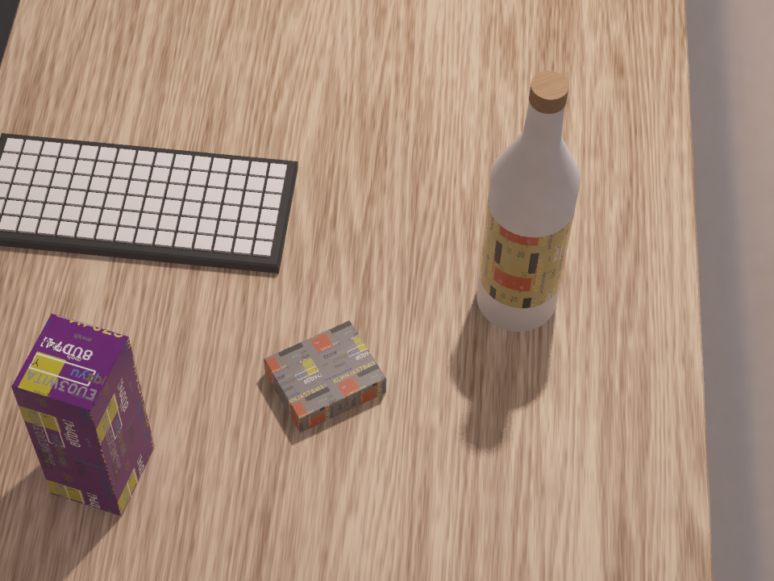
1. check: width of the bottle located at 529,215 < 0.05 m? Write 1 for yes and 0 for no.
0
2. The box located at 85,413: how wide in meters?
about 0.10 m
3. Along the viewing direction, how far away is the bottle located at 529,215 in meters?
about 1.27 m
